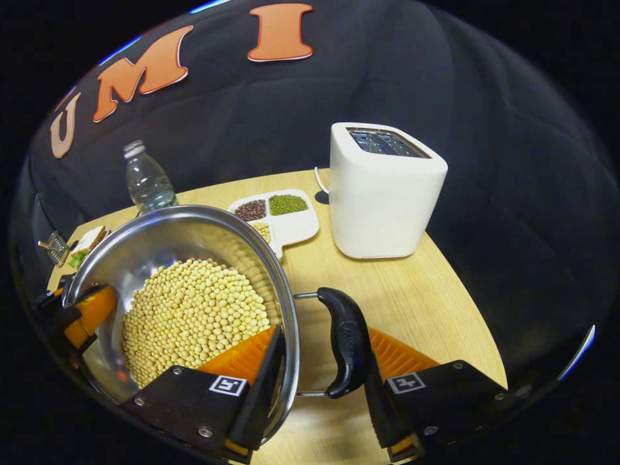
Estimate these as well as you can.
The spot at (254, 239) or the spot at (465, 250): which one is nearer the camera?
The spot at (254, 239)
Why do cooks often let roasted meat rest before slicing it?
Resting helps the meat keep more of its juices when it is cut.
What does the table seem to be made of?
Light-coloured wood
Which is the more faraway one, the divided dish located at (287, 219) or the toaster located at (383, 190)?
The divided dish
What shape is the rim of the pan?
Round
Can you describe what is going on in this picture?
A gripper with orange and black fingers is at a metal pan full of round, pale yellow beans, above a light wooden table. A white boxy appliance, a divided white dish and a clear bottle are also on the table. Behind them is a dark cloth backdrop with large orange letters on it.
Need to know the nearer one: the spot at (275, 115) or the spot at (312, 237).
The spot at (312, 237)
